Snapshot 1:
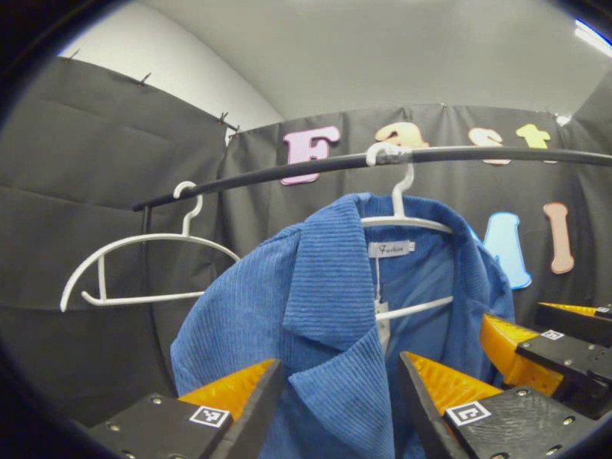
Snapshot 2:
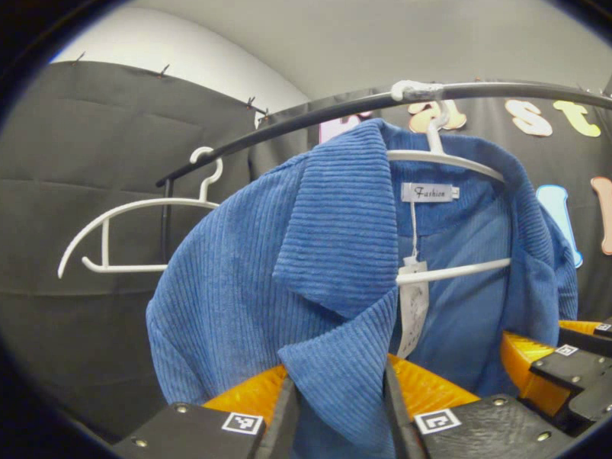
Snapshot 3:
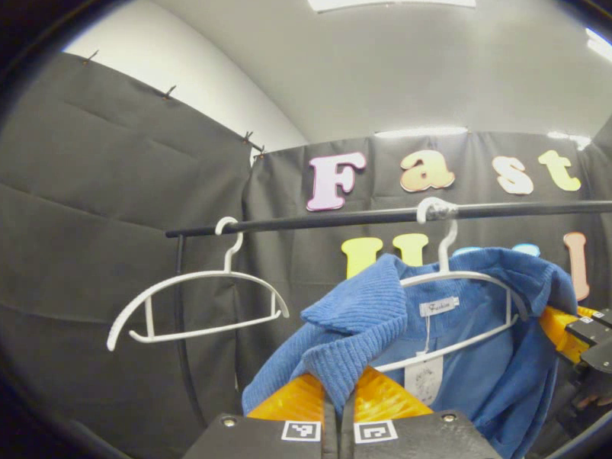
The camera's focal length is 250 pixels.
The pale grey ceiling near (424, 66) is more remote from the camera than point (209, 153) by 344 mm.
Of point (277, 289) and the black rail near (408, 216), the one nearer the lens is the black rail near (408, 216).
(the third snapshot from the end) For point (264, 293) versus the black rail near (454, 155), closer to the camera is point (264, 293).
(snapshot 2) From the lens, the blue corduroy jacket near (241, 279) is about 116 mm away.
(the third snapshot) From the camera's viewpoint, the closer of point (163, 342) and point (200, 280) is point (163, 342).
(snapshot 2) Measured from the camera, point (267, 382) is 89 mm away.
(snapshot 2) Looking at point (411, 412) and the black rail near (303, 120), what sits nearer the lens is point (411, 412).
